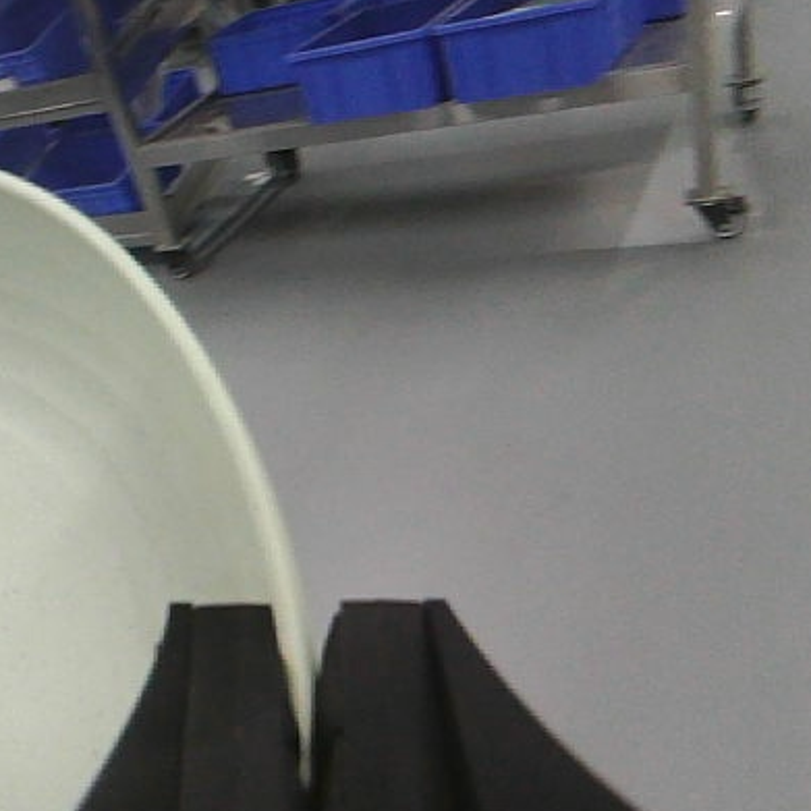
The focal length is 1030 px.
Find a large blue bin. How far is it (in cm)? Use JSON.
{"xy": [548, 28], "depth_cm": 202.7}
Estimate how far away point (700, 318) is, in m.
1.96
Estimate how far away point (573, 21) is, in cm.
200.5
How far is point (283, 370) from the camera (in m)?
2.30
